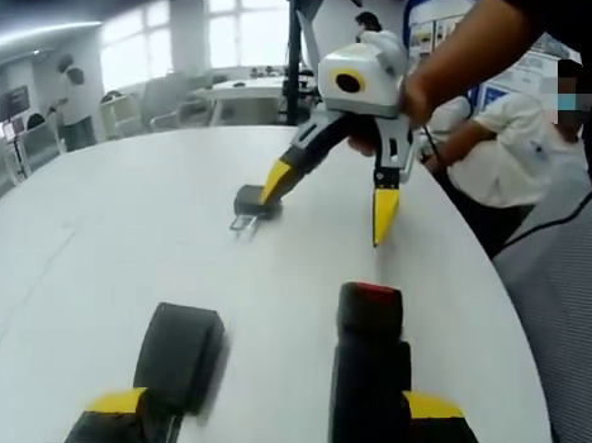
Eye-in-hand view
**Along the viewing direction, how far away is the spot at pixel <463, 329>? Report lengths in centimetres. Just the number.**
20.1

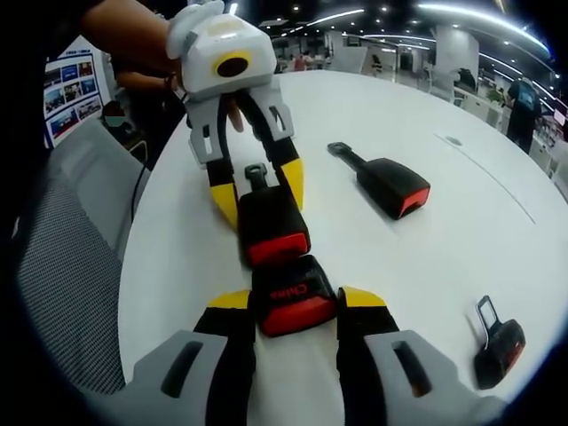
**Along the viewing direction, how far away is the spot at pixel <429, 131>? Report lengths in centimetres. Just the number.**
27.3

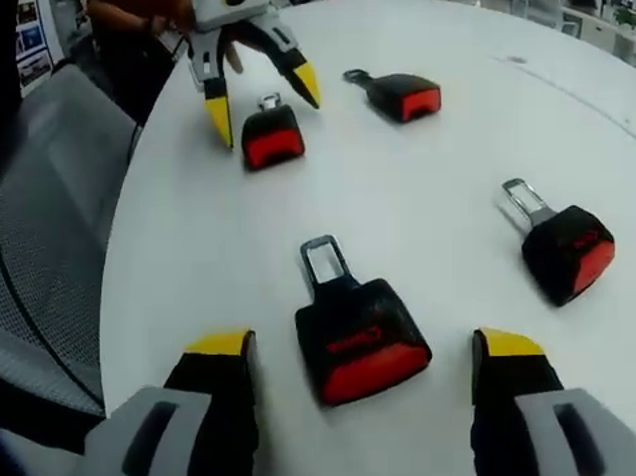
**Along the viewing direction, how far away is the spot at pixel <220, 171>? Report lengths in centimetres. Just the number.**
25.3

